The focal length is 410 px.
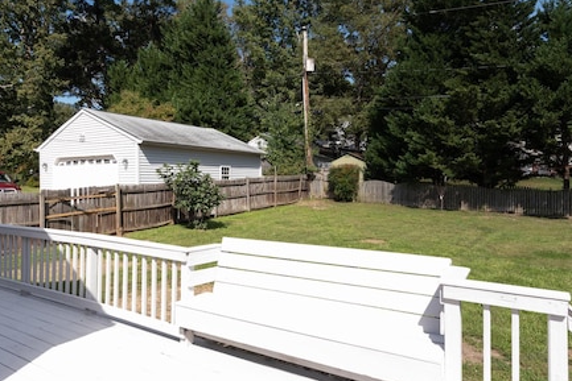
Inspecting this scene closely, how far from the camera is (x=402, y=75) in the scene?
18328 mm

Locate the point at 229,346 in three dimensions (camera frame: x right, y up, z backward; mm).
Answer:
(-470, -1290, -3393)

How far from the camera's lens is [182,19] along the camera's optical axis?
27250 millimetres

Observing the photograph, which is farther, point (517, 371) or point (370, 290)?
point (370, 290)

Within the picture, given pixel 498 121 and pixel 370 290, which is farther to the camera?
pixel 498 121

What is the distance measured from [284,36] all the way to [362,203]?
64.5 ft

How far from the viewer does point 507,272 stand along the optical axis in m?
6.70

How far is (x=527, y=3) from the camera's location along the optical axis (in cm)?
1636

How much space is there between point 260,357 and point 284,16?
3392cm

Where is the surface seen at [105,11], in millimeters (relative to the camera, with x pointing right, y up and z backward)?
(-13831, 13740, -30730)

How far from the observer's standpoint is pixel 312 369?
3.02m

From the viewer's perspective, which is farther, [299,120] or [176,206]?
[299,120]

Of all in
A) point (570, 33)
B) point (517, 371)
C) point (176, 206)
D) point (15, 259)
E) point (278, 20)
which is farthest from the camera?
point (278, 20)

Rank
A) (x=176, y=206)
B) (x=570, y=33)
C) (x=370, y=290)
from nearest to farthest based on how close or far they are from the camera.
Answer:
(x=370, y=290)
(x=176, y=206)
(x=570, y=33)

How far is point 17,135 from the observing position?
24160 millimetres

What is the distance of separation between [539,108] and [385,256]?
14.8 metres

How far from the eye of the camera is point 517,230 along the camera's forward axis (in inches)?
480

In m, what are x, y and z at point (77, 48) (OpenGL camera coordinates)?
(-15.85, 10.85, -30.61)

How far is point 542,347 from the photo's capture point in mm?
3857

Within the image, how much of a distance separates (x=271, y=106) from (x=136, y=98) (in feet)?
25.8

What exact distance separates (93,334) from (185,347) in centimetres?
92

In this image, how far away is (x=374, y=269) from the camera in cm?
288

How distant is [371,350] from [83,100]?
3627cm
